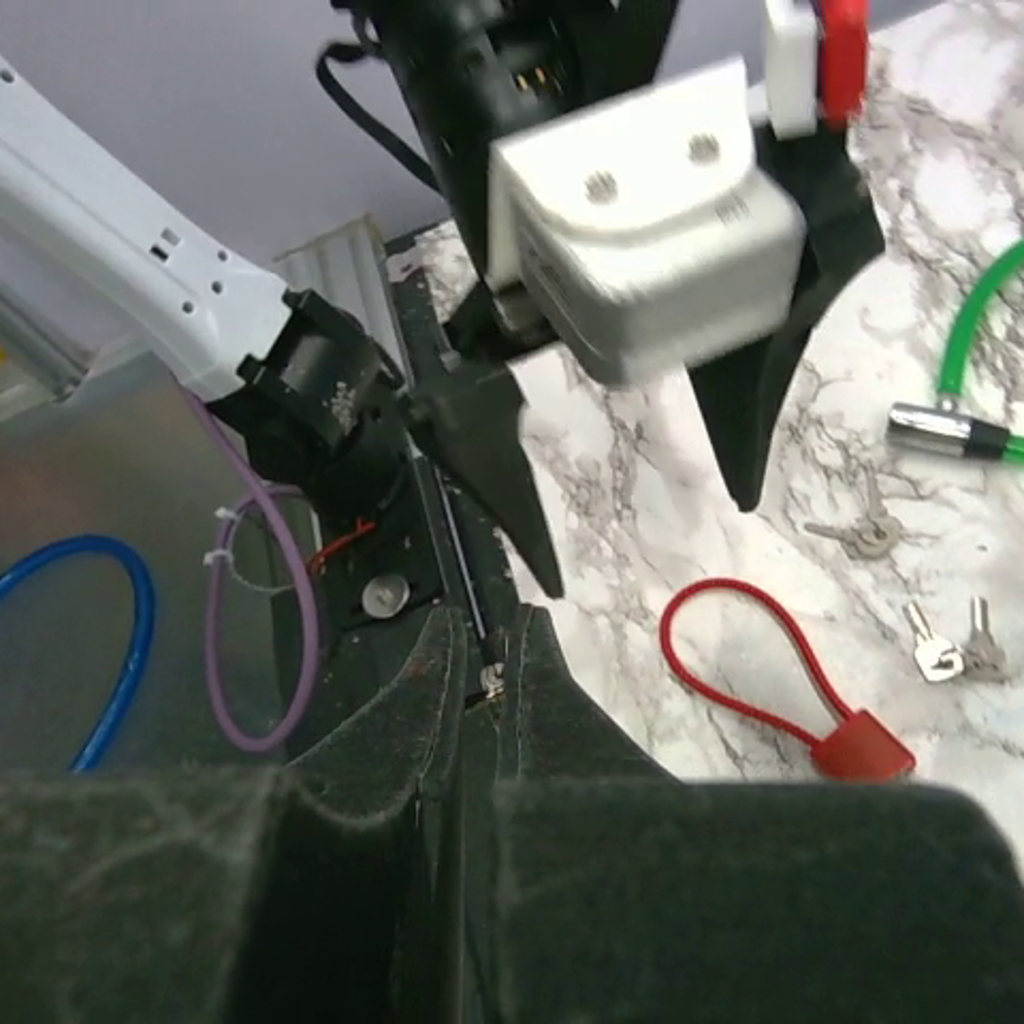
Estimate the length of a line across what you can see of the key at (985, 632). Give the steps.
Real size ≈ 3.9 cm
Opposite edges: (985, 598), (985, 679)
Size in pixels = 679 - 598 = 81 px
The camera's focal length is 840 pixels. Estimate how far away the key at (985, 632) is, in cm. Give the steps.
Depth = focal length · real size / size in pixels = 840 · 3.9 / 81 = 40.4 cm
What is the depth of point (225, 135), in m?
0.637
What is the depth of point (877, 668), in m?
0.400
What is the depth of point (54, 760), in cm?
51.9
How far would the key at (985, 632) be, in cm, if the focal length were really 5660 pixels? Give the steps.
Depth = focal length · real size / size in pixels = 5660 · 3.9 / 81 = 272.5 cm
